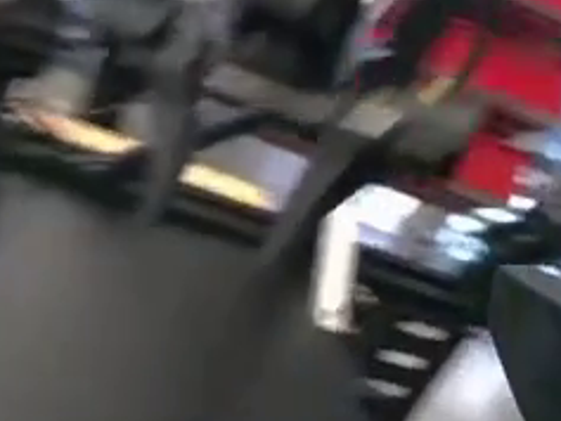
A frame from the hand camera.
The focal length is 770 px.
<question>For point (x=325, y=204) and point (x=55, y=327), which is farther from the camera?</question>
<answer>point (x=55, y=327)</answer>
<question>Give the 3D distance separating point (x=325, y=204) and point (x=55, y=327). No need to be exact. Don't use digits.</question>
<answer>two hundred sixty millimetres</answer>
<question>Next: point (x=514, y=91) or point (x=5, y=8), which is closer to the camera?</question>
<answer>point (x=5, y=8)</answer>
<question>farther from camera: point (x=150, y=353) or point (x=230, y=206)?</question>
<answer>point (x=230, y=206)</answer>
<question>Find the distance between point (x=183, y=228) and the camera. No need to be exact. Don't use digits.</question>
<answer>seven hundred sixty-eight millimetres</answer>
<question>Between point (x=514, y=91) and point (x=150, y=353), how far is it? No need to be exact. Don't use digits.</question>
<answer>two thousand six hundred seventeen millimetres</answer>
<question>Point (x=183, y=228) from point (x=230, y=206), distance? No need to be exact. Don't use digits.</question>
<answer>ninety-two millimetres</answer>
